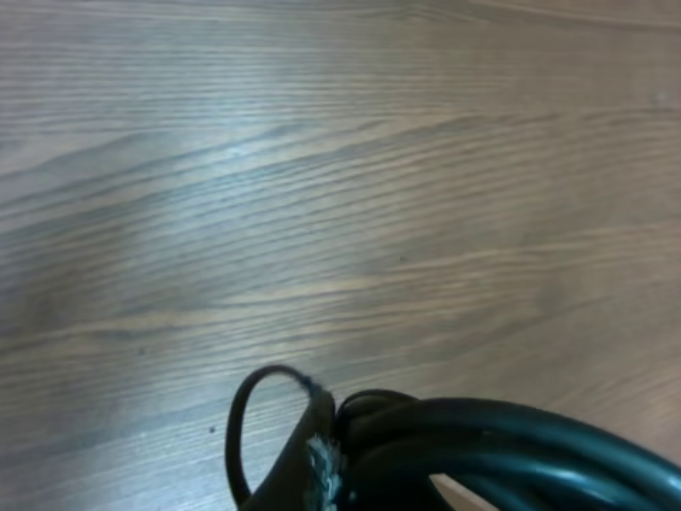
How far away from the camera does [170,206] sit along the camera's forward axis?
31.9 cm

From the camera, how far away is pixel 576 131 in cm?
44.7

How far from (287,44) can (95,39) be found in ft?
0.41

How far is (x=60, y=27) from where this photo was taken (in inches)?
11.36

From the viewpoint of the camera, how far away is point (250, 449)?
13.87 inches

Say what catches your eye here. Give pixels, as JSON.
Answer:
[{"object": "thick black strands", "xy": [524, 443]}]

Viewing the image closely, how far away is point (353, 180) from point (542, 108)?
208mm

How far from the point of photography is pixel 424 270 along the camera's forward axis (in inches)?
15.59

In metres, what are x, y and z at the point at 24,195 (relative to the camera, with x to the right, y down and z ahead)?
(-0.194, -0.037, 0.288)

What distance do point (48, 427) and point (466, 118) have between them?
391mm

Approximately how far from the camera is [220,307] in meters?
0.34

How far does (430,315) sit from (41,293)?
29.0 cm

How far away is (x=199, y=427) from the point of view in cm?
33.7

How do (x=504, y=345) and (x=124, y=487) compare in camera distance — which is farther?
(x=504, y=345)

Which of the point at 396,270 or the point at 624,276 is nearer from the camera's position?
the point at 396,270

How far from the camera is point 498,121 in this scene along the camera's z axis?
0.41m

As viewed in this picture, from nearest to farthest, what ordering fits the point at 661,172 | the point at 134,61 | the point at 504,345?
the point at 134,61
the point at 504,345
the point at 661,172

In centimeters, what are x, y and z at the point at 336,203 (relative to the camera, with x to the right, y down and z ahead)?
(-0.2, -4.1, 36.3)
